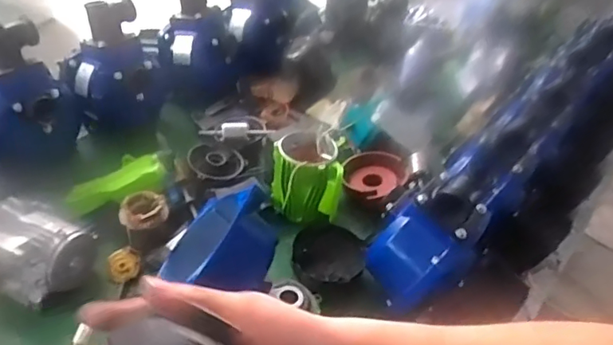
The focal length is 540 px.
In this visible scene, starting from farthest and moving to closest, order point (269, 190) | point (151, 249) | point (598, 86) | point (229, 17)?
1. point (229, 17)
2. point (269, 190)
3. point (151, 249)
4. point (598, 86)

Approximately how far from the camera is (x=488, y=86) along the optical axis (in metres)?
1.199

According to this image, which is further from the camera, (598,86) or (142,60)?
(142,60)

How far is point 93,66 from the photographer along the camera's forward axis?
3.881 feet

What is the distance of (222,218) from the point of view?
974mm

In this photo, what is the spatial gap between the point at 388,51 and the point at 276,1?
498 millimetres

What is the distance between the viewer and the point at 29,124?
1.077m

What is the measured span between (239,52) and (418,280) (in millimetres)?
830

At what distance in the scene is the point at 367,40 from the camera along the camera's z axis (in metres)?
1.870

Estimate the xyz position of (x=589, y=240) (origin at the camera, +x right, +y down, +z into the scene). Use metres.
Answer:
(1.196, 0.286, 2.289)

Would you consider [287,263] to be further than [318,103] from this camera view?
No

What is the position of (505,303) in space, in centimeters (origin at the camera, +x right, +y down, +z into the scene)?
(32.8, 21.6, 89.0)

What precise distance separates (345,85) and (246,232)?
2.362 feet

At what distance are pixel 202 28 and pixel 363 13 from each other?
68.6cm

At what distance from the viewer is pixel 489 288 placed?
90.4 centimetres

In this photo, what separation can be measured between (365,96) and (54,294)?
0.886m

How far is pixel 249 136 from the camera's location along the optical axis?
122.0 cm

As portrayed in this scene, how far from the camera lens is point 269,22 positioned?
1506mm

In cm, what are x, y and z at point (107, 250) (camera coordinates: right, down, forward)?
(-38.9, 15.3, 105.7)

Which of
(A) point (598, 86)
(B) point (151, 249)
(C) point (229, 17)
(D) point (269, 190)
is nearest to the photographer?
(A) point (598, 86)

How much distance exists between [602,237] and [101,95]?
6.383ft

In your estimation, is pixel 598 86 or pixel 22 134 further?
pixel 22 134

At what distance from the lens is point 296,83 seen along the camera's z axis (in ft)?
5.039
